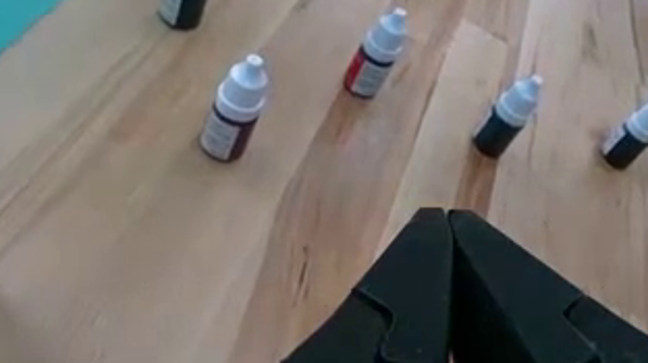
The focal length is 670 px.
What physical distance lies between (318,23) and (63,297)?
7.73 inches

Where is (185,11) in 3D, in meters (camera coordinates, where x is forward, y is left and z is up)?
(0.306, 0.062, 0.077)

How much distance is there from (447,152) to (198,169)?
124mm

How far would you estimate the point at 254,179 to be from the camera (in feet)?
0.903

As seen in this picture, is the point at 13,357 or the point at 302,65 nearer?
the point at 13,357

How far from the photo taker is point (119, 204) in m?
0.247

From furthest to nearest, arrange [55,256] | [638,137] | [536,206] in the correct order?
[638,137] → [536,206] → [55,256]

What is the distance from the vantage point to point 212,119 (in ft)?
0.868

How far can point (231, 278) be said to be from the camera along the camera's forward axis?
0.243m

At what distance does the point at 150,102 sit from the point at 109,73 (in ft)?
0.070

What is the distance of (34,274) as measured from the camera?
8.72 inches

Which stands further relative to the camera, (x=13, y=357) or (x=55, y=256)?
(x=55, y=256)

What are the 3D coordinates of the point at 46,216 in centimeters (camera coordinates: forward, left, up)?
(23.5, 9.1, -1.1)

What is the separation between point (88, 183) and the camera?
9.77 inches

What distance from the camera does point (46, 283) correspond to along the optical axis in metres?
0.221

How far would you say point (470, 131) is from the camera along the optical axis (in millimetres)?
344

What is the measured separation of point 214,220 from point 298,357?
0.646 ft

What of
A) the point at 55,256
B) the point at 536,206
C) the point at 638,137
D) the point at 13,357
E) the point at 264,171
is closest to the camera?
the point at 13,357

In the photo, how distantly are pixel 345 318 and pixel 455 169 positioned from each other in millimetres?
260

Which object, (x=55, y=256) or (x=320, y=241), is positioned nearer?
(x=55, y=256)

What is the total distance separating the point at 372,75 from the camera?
1.050 feet

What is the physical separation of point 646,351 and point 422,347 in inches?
0.82

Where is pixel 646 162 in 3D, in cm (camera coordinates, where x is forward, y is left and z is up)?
(38.5, -19.3, 1.1)
